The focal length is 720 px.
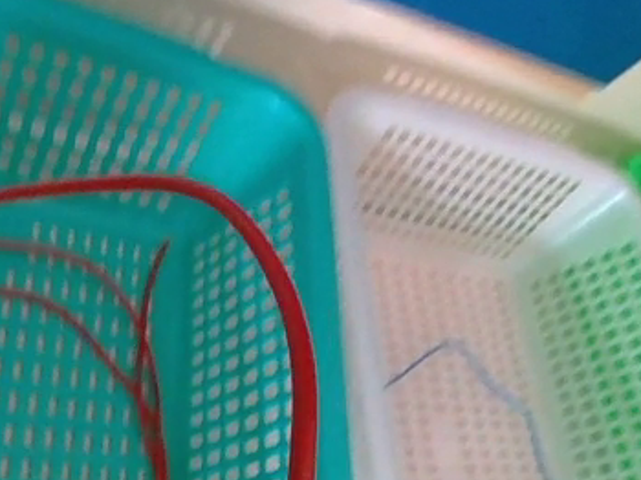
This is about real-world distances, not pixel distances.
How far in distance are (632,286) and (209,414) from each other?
301 millimetres

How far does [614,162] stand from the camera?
1.850 feet

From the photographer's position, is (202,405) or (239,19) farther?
(239,19)

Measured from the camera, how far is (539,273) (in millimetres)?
531

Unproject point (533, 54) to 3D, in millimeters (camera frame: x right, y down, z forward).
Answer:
(131, -114, 455)

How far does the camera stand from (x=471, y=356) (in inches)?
19.15

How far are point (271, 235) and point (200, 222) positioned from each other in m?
0.062

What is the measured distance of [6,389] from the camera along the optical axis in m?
0.318

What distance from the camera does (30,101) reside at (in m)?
0.331

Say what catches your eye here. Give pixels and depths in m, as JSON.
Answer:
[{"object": "teal basket", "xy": [30, 98], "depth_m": 0.330}]

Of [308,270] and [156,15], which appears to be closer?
[308,270]

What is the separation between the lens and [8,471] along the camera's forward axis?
303 millimetres

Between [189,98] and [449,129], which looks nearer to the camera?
[189,98]

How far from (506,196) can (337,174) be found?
175mm

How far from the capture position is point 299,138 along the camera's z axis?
35.5 centimetres

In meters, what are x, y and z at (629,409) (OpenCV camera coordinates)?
(0.197, 0.109, 0.463)

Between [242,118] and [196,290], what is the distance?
0.094m

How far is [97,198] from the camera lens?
1.245 feet
